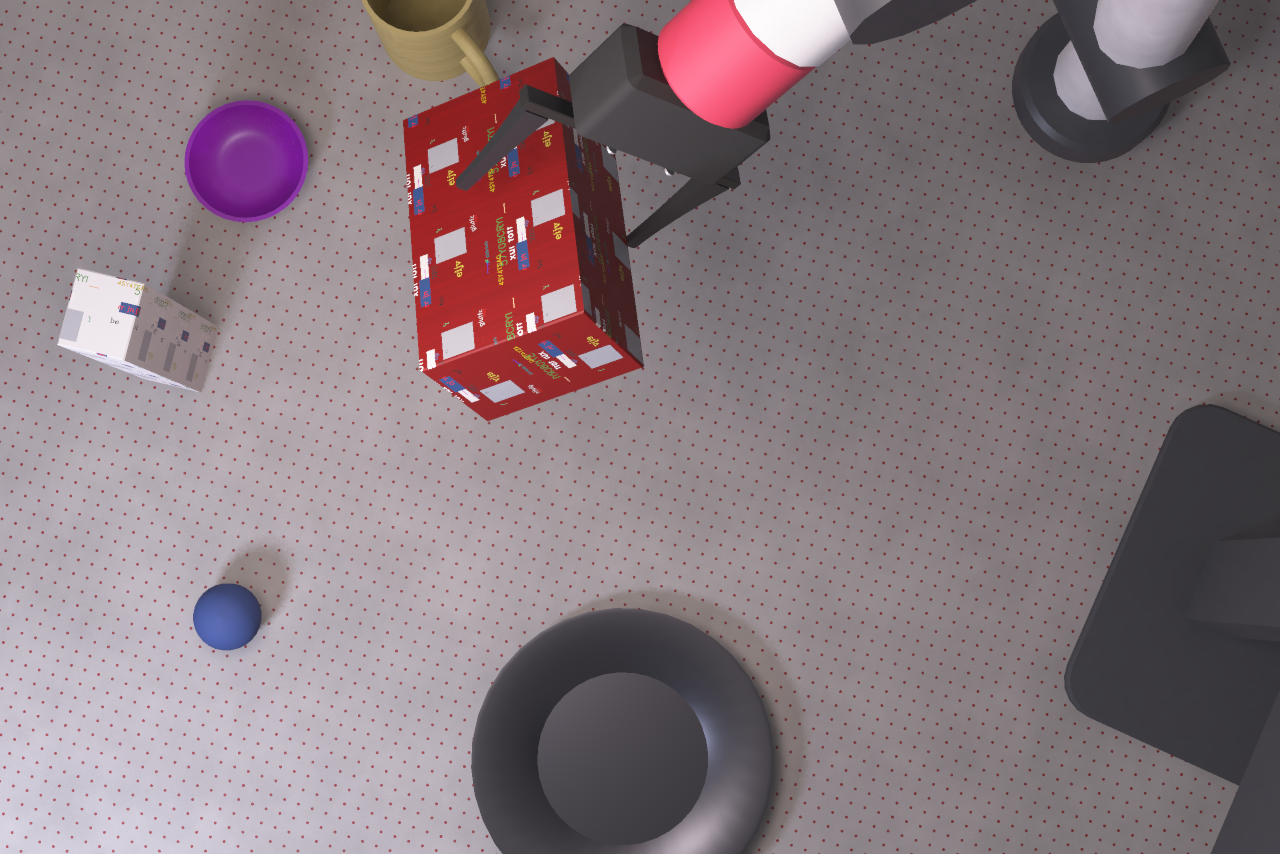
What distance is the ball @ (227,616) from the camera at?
114.5 cm.
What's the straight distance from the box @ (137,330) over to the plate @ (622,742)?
40.2 cm.
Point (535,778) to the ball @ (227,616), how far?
22.1 cm.
